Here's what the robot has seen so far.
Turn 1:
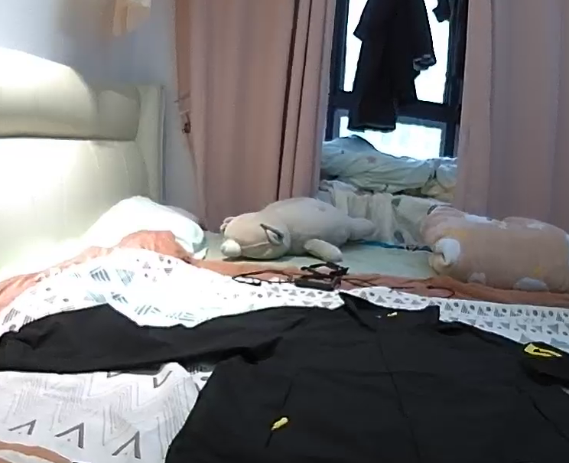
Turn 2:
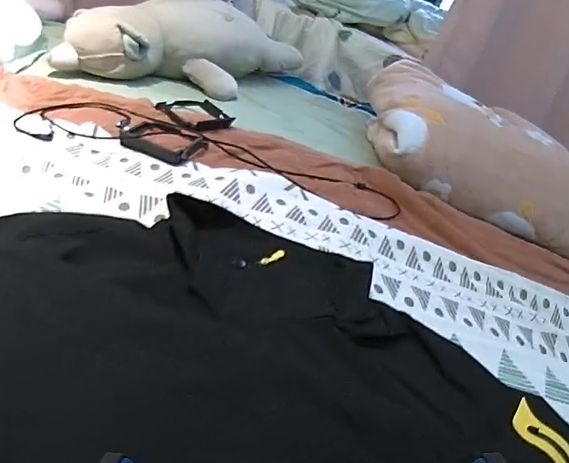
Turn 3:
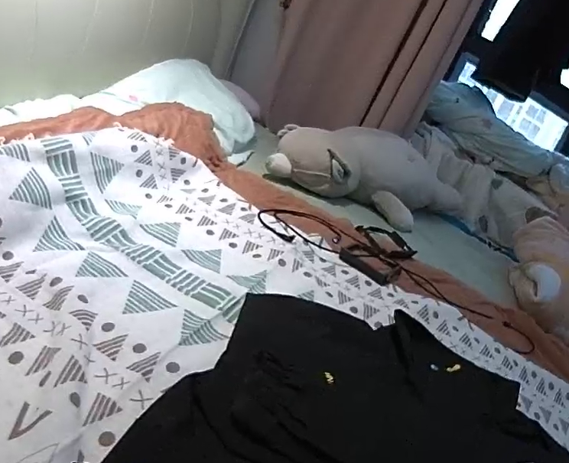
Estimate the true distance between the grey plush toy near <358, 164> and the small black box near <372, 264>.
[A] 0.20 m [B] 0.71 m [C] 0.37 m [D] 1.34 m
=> C
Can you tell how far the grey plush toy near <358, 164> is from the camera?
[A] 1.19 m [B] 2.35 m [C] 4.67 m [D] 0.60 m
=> A
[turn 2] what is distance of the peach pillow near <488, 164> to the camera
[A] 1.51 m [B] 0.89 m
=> B
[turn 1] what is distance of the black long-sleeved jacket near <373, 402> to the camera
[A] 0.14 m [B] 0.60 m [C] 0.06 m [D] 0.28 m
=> B
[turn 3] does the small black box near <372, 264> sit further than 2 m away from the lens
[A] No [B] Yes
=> A
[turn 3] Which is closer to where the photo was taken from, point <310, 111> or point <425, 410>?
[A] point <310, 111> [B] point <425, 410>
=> B
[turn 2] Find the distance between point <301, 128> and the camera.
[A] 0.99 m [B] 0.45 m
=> A
